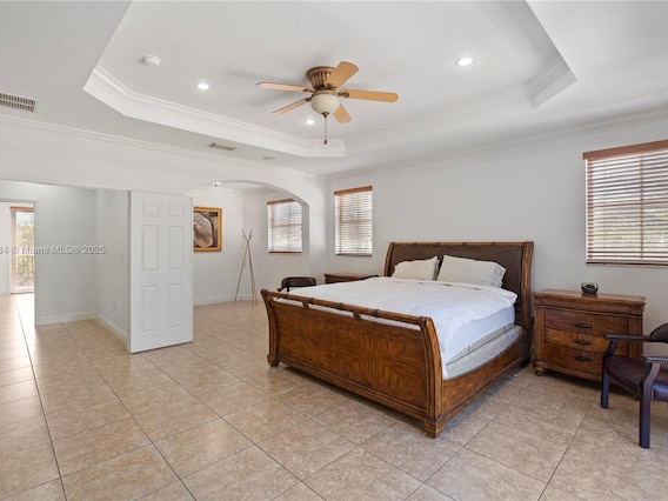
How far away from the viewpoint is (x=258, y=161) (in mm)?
5230

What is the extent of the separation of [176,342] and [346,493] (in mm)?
3577

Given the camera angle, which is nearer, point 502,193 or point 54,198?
point 502,193

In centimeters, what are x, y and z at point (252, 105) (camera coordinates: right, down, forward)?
(-86, -152, 362)

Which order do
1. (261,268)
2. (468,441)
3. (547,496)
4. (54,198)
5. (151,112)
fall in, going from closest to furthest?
(547,496) < (468,441) < (151,112) < (54,198) < (261,268)

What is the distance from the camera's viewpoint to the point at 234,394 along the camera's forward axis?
312 centimetres

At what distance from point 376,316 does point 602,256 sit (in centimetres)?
276

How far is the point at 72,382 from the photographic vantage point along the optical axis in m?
3.39

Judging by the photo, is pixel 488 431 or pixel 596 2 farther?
pixel 488 431

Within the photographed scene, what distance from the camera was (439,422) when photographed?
2422mm

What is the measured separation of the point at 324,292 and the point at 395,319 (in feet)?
3.65

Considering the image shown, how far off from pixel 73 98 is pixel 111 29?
4.14 ft

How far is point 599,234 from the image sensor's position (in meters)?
3.73

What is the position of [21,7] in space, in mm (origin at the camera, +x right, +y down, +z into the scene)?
(-1684, -1309, 1852)

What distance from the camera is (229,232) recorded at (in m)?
8.08

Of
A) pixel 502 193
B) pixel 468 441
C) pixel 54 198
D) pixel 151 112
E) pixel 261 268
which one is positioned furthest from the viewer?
pixel 261 268

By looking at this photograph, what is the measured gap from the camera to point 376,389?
9.27ft

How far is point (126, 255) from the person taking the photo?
4464 mm

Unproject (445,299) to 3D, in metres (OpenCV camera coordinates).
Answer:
(0.98, 0.43, 3.08)

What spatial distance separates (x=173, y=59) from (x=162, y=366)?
310 cm

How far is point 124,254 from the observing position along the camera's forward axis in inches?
183

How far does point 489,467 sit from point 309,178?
16.6 ft

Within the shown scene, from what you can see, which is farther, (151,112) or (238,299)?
(238,299)
